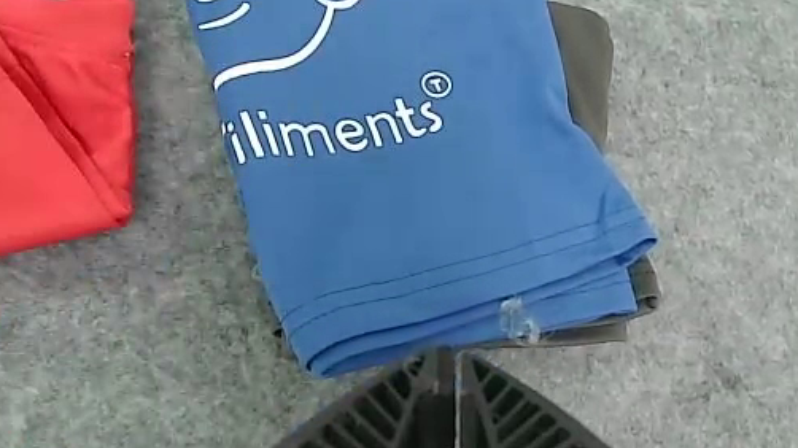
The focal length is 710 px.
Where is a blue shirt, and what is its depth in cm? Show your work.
Pixel: (410, 142)
Edge pixels: (238, 192), (568, 103)
Apparent span = √((568 − 238)² + (192 − 103)²) = 342 px
Physical span ≈ 14.0 cm
Distance = focal length × physical span ÷ apparent span = 710 × 14.0 ÷ 342 = 29.1 cm
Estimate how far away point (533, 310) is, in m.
0.27
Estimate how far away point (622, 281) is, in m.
0.29
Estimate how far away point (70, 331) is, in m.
0.24
